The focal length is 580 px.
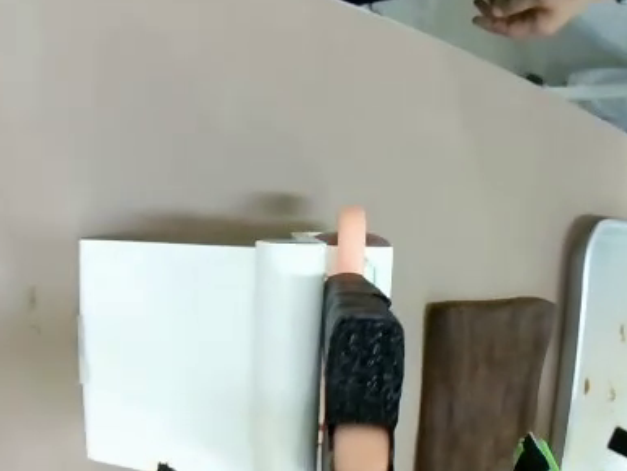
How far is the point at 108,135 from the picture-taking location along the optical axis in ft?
0.834

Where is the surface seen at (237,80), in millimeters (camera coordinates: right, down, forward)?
(-38, -81, 295)

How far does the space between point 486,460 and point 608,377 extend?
26.9 centimetres

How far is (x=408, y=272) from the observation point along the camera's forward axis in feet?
1.249

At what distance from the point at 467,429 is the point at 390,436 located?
0.296 metres

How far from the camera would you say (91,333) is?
0.804ft

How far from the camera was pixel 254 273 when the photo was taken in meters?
0.216

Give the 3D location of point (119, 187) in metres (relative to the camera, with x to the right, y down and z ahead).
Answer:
(-0.088, -0.023, 0.258)

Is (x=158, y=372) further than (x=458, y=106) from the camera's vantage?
No

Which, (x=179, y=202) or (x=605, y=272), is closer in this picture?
(x=179, y=202)

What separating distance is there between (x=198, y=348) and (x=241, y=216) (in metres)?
0.089

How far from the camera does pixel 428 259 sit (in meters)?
0.392

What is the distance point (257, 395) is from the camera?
0.214 meters

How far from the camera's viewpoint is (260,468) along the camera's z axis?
0.212m

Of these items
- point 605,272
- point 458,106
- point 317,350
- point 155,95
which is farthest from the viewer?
point 605,272

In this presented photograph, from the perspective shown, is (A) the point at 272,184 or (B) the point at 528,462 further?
(A) the point at 272,184

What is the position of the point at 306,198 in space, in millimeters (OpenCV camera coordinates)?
(-4, -21, 325)

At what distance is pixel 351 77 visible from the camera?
1.129ft

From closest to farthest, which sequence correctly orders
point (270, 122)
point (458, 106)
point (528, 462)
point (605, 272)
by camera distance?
point (528, 462) → point (270, 122) → point (458, 106) → point (605, 272)

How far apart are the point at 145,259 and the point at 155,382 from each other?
0.172ft

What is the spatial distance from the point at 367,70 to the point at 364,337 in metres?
0.243

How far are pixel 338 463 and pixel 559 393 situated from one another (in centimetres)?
46.0

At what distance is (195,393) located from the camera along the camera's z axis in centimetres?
23.1
